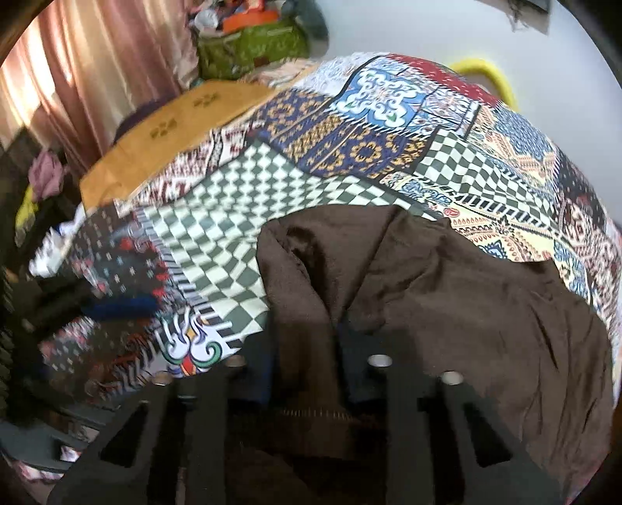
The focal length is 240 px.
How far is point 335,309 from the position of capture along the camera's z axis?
11.9 centimetres

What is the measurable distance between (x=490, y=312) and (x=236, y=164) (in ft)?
1.040

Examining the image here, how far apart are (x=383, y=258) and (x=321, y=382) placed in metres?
0.075

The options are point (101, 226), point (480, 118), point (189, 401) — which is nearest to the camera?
point (189, 401)

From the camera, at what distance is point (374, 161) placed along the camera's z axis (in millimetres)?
273

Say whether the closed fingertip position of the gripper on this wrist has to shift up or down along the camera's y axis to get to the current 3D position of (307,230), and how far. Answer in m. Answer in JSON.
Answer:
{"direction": "up", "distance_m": 0.052}

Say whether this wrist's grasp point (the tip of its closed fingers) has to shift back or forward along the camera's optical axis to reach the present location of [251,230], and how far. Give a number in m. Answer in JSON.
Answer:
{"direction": "forward", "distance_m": 0.103}

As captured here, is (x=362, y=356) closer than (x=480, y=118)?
Yes

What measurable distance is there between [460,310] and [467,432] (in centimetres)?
8.8

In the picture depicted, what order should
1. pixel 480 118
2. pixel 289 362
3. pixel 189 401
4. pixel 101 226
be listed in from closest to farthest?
pixel 189 401 < pixel 289 362 < pixel 101 226 < pixel 480 118

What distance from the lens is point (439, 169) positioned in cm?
23.1

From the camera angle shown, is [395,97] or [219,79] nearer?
[395,97]

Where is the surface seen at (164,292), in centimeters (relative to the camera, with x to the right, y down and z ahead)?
(-11.1, 2.8, 16.6)

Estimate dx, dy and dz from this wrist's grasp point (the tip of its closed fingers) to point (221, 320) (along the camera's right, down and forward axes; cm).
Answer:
(-5.3, 0.3, 1.1)

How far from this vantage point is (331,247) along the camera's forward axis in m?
0.133

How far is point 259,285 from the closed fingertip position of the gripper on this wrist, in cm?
5.0

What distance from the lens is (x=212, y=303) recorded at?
14.9 centimetres

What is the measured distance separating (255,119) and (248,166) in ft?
0.310

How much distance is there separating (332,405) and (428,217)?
0.175 metres

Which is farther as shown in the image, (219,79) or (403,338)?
(219,79)

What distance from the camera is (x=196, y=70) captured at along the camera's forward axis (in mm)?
1067

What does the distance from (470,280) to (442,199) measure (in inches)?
4.53

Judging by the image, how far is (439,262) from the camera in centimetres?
13.1

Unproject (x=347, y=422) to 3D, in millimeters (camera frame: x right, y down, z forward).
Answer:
(18, 70, 82)

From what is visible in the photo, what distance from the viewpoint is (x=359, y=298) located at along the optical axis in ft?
0.399

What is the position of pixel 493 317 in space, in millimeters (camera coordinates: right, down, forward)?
(113, 36, 107)

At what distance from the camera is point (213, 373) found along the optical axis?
2.80 inches
